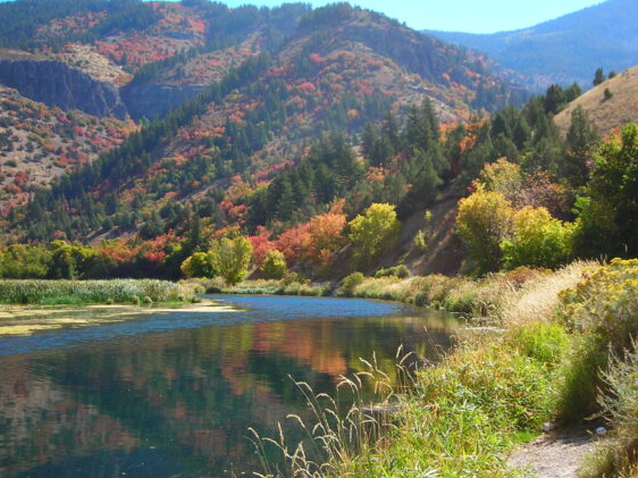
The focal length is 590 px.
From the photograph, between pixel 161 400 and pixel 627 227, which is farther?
pixel 627 227

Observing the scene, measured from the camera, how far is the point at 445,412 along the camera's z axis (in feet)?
38.0

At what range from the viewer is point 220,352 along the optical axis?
25.6m

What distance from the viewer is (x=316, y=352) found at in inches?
996

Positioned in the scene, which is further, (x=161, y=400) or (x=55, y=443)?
(x=161, y=400)

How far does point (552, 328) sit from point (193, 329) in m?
23.2

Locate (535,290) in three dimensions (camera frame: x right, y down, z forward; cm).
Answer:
(823, 195, 2200)

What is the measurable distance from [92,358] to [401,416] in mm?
16344

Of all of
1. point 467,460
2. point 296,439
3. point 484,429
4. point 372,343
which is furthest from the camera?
point 372,343

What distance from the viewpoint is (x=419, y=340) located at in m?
27.4

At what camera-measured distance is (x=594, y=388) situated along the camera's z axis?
11.0 meters

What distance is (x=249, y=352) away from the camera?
83.8ft

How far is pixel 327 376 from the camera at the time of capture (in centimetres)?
1956

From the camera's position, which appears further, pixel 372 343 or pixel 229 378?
pixel 372 343

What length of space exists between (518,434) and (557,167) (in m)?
58.5

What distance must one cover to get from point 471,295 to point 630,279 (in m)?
30.9

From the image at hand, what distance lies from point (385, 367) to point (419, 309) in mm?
30158

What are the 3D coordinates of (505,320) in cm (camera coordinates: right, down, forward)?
(588, 258, 1827)

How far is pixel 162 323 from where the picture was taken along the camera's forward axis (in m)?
37.5

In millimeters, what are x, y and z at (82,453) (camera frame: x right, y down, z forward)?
(-4873, 4437, 12602)

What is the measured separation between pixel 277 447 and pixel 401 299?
167 ft

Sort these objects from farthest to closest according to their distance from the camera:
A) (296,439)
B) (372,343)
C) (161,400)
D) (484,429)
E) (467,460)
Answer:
(372,343) > (161,400) > (296,439) > (484,429) > (467,460)

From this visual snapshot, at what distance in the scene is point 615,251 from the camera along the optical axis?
120 feet
